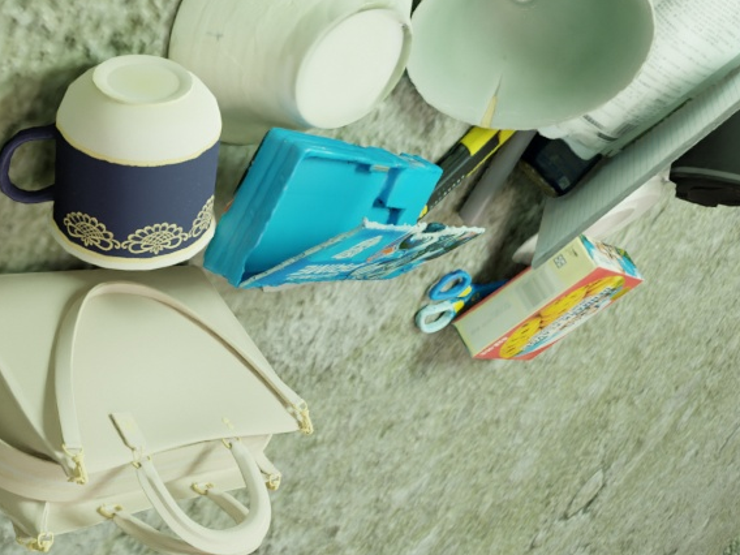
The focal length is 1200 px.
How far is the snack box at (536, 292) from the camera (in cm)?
109.8
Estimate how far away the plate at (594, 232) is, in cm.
108.3
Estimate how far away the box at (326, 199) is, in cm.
76.4
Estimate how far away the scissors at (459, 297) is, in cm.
106.4
